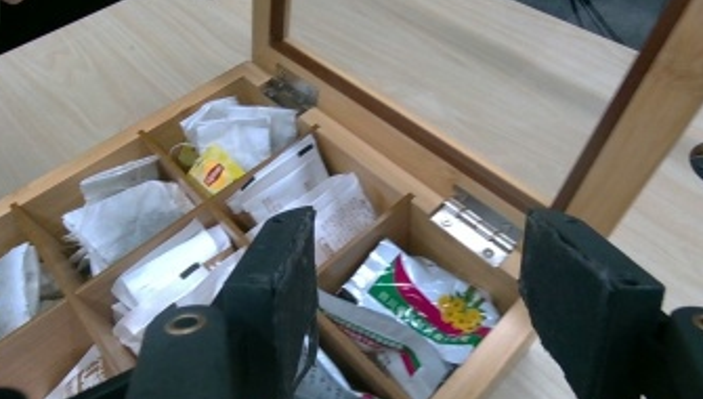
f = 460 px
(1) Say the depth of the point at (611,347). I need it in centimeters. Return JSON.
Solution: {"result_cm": 6.8}
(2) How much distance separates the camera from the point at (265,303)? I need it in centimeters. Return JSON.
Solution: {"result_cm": 7.0}
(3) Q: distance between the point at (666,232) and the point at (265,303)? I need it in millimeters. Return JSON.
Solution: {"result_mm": 294}
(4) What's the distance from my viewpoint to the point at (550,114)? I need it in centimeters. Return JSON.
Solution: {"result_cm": 34.5}
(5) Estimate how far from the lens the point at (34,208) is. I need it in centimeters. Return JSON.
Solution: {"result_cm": 24.1}
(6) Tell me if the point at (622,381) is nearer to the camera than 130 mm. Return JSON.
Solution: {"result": true}
